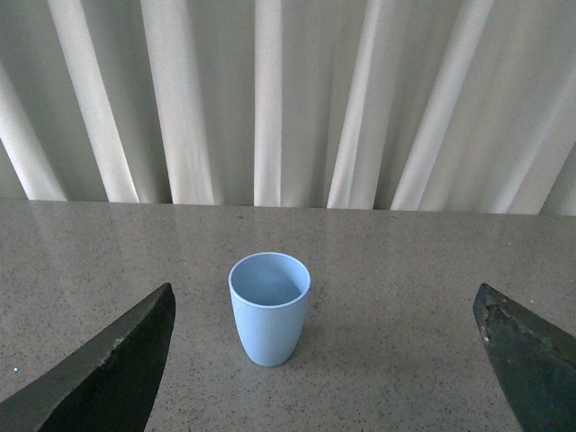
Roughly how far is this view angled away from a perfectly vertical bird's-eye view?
about 59 deg
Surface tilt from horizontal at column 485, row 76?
about 87 deg
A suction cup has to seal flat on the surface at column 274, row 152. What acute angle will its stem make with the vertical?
about 83 deg
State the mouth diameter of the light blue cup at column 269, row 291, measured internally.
about 7 cm
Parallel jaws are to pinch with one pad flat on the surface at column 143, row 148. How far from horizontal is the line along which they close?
about 1 deg
